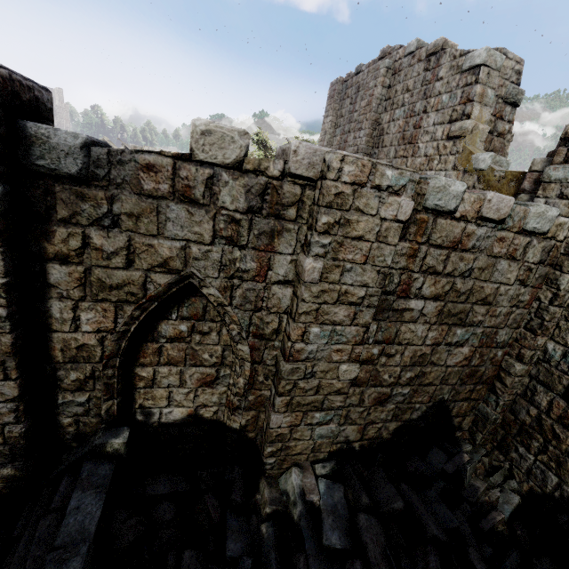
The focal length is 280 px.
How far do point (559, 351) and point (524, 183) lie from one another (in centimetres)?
373

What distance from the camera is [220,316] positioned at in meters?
4.41

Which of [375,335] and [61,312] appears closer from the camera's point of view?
[61,312]

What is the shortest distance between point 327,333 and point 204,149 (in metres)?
3.01

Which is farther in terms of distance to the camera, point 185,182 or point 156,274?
point 156,274

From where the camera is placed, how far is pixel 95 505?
11.6 ft

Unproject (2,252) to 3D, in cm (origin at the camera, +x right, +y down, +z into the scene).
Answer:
(-292, -33, 294)

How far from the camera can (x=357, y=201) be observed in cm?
371

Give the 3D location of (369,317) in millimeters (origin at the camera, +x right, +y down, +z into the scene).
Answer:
(1328, 521, 4449)

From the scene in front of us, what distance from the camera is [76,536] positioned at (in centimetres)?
321

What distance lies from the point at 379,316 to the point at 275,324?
186 cm

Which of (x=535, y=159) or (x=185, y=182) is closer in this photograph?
(x=185, y=182)

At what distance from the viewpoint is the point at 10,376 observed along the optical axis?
338 cm

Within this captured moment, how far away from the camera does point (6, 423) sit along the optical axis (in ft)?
11.8

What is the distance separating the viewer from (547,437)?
5770 mm

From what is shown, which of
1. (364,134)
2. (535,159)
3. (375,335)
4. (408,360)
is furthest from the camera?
(364,134)

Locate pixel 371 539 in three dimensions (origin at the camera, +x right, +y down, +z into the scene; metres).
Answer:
(1.26, 3.69, 4.12)

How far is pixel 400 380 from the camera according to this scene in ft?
18.6

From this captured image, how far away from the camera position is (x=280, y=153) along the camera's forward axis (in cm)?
401

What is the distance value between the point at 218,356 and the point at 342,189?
3.21m

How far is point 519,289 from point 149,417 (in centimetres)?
732

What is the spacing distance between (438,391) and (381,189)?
15.6 ft

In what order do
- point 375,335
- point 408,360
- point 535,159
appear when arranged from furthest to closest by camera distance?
point 535,159, point 408,360, point 375,335
